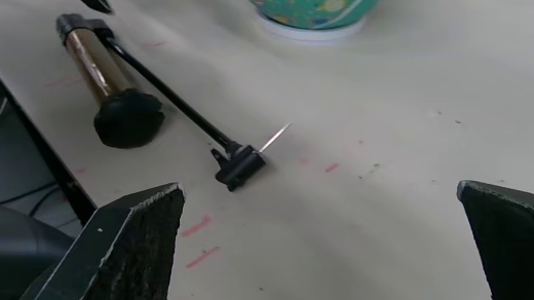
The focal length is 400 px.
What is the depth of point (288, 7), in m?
0.348
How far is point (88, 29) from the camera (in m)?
0.355
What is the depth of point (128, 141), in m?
0.287
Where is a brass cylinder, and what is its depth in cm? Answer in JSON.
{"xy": [104, 75], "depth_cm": 30.7}
